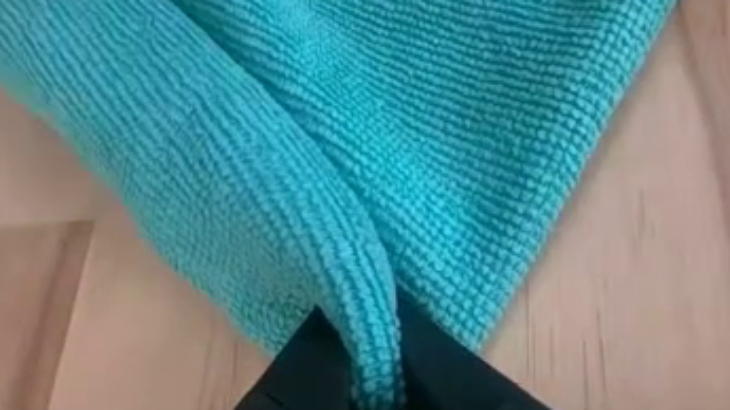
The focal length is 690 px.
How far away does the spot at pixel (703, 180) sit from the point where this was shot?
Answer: 0.114 m.
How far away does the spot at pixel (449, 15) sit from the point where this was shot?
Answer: 0.137 m.
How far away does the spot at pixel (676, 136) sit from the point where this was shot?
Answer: 0.119 m.
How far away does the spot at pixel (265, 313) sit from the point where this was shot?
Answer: 0.116 m.
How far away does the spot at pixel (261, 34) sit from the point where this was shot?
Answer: 0.137 m.
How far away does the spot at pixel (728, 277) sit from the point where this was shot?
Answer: 0.106 m.
